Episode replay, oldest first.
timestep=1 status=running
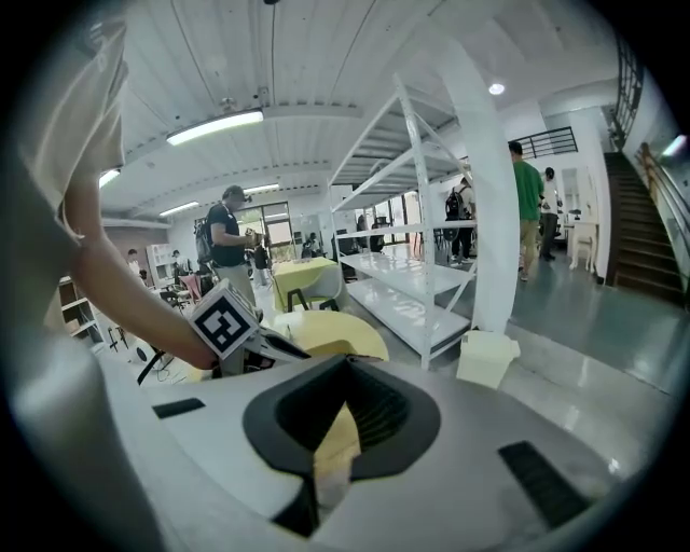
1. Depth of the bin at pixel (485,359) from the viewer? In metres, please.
0.61 meters
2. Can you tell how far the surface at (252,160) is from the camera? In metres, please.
2.73 meters
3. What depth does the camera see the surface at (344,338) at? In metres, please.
0.50 meters
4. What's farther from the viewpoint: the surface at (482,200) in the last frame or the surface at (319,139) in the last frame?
The surface at (319,139) in the last frame
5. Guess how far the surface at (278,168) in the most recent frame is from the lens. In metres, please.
3.35 meters
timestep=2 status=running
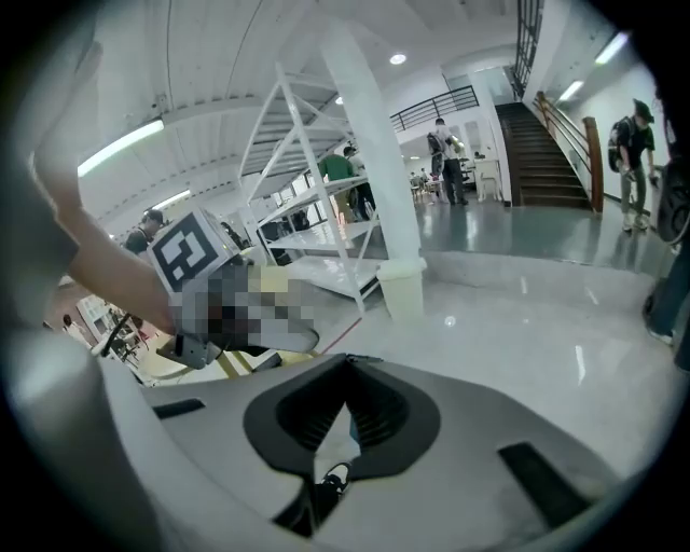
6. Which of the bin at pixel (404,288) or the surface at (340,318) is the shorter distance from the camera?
The bin at pixel (404,288)
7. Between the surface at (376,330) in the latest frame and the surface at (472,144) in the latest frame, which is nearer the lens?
The surface at (376,330) in the latest frame
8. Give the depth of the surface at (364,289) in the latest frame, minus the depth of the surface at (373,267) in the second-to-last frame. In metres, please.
-0.35 meters
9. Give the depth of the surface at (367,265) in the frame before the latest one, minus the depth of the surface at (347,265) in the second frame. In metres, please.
0.80 meters
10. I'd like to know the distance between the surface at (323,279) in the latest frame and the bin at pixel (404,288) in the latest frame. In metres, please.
1.02 meters
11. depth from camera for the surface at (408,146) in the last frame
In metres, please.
5.53 meters
